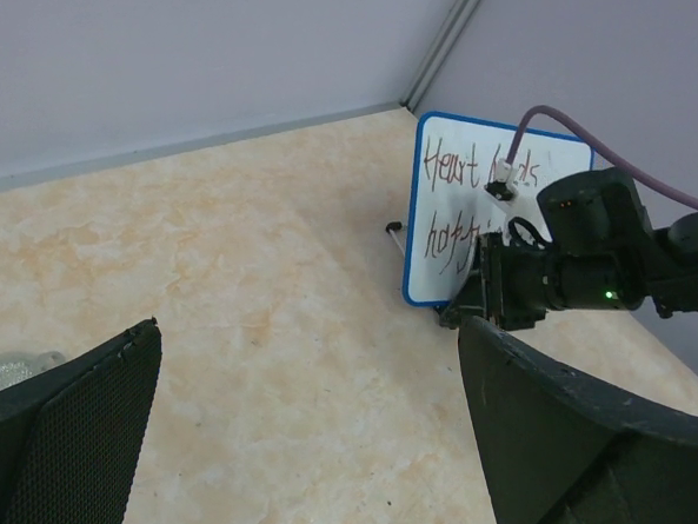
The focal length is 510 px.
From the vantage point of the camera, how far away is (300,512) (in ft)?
1.34

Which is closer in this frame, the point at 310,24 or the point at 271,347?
the point at 271,347

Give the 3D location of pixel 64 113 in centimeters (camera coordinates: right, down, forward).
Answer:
(-29.3, -15.3, 49.9)

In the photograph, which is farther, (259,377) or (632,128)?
(632,128)

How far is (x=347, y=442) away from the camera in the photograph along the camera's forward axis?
1.527 ft

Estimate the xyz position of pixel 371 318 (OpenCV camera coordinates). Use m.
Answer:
(0.024, 0.063, 0.576)

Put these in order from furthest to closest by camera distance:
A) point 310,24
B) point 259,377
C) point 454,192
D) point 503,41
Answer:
point 503,41, point 310,24, point 454,192, point 259,377

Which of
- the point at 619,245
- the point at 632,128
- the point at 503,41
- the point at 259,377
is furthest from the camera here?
the point at 503,41

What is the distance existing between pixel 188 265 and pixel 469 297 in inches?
11.81

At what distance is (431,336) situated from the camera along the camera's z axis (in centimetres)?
59.7

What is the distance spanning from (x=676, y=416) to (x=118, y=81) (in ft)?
1.86

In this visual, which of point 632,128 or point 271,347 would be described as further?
point 632,128

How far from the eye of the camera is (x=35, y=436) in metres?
0.08

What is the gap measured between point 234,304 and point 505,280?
0.27 metres

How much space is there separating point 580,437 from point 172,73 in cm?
58.3

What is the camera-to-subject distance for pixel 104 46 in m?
0.48

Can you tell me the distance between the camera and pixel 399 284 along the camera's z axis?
2.068ft

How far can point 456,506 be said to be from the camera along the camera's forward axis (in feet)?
1.54

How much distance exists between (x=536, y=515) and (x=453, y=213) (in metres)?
0.50

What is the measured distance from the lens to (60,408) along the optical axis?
0.09 m

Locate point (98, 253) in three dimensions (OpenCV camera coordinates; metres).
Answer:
(-0.246, -0.008, 0.479)

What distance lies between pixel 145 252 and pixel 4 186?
0.519ft

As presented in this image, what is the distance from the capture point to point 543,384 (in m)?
0.10
